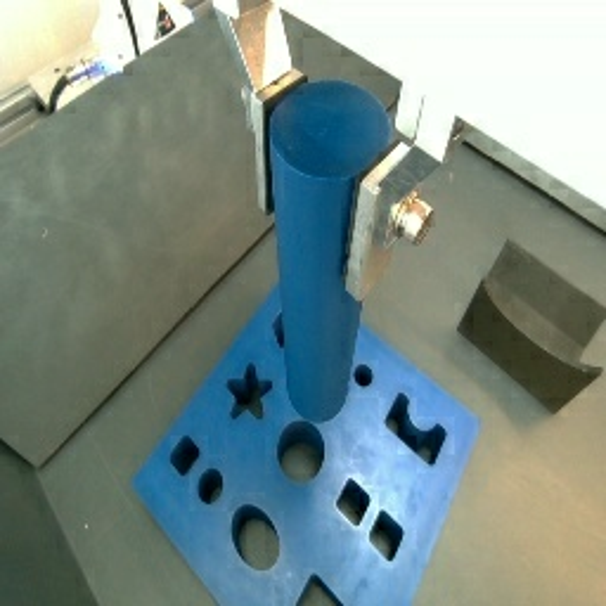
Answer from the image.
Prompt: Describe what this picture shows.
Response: A gripper holds a blue cylinder upright over a blue board with holes of various shapes, with a dark curved block nearby on a grey surface.

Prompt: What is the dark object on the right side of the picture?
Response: A dark block with a curved recess

Prompt: Give an estimate of the distance between the star located at (247, 396) and the surface at (351, 155). In cm, please. A rough figure will do. Reply in plain English.
Response: Looks like 30 cm.

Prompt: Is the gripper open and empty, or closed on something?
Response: The gripper is closed on something.

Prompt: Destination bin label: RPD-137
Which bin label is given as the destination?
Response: The destination bin label is RPD-137.

